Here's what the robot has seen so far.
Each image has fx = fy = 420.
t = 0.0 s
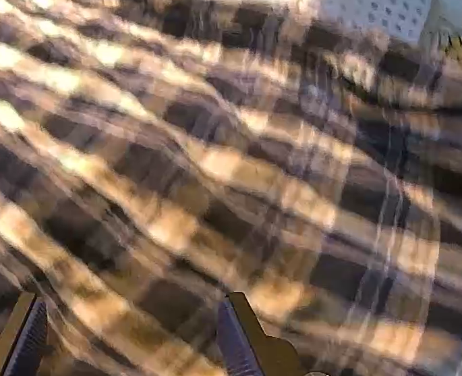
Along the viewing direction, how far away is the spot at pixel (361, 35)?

Somewhere near 21.5 centimeters.

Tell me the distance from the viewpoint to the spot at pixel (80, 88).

Estimated at 20.2 centimeters.

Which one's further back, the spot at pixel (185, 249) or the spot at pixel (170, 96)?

The spot at pixel (170, 96), it's more distant.

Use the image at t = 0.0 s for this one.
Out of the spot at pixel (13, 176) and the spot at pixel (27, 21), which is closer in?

The spot at pixel (13, 176), by the look of it.

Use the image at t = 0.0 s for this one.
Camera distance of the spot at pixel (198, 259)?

Roughly 15.2 centimeters.

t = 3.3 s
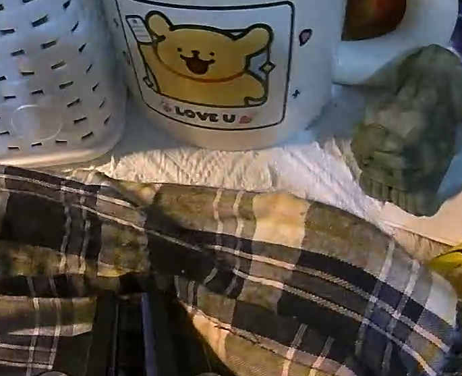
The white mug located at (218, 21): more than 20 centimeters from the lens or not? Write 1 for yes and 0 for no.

0

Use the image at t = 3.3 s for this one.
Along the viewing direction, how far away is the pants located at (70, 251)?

Roughly 12.0 centimeters.

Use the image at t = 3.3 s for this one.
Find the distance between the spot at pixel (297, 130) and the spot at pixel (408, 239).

The distance is about 6.3 centimeters.

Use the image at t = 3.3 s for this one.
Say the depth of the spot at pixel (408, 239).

The spot at pixel (408, 239) sits about 14.5 centimeters away.

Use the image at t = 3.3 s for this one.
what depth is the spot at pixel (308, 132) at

17.4 centimeters.

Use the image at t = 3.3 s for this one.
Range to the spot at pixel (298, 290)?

Around 11.6 centimeters.

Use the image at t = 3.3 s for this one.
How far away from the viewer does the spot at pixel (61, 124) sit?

That's 14.6 centimeters.

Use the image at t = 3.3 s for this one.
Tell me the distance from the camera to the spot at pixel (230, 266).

Estimated at 11.9 centimeters.

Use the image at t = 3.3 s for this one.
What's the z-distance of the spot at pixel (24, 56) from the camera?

Its depth is about 11.8 centimeters.

